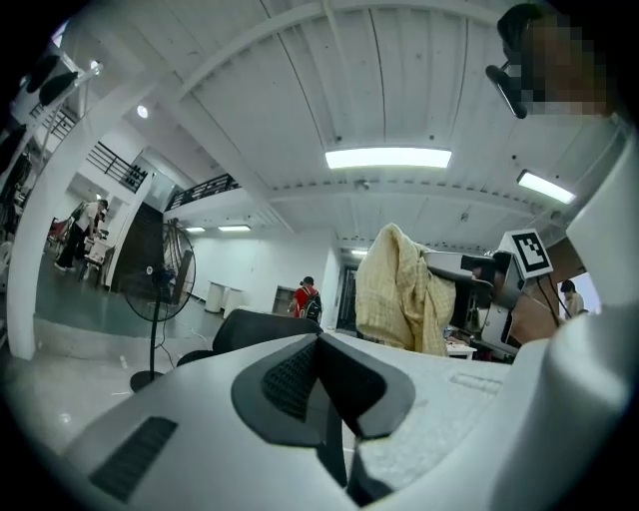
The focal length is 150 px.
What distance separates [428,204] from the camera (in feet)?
6.85

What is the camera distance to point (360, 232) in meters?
3.50

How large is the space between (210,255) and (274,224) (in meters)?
2.47

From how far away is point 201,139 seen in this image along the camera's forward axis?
4.287 ft

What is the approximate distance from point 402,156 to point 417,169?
2.304 ft

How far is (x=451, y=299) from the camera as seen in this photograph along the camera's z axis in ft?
0.47

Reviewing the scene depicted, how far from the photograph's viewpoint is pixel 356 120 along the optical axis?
3.964ft

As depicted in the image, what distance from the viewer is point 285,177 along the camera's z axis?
7.339ft

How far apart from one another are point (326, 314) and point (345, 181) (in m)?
2.95

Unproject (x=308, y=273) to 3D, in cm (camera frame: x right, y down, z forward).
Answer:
(-23.3, 37.6, 321.8)

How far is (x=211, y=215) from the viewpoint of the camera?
3.55 metres

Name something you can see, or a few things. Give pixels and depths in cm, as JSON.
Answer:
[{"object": "garment", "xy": [398, 289], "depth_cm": 17.3}]

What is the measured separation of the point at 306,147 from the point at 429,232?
2.94 meters

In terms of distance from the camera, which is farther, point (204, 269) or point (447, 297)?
point (204, 269)

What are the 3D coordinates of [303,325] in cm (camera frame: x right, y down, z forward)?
(-5.6, 24.5, 50.3)

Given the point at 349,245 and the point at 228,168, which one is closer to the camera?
the point at 228,168

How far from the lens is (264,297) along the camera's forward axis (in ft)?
10.77

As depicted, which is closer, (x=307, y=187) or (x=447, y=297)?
(x=447, y=297)
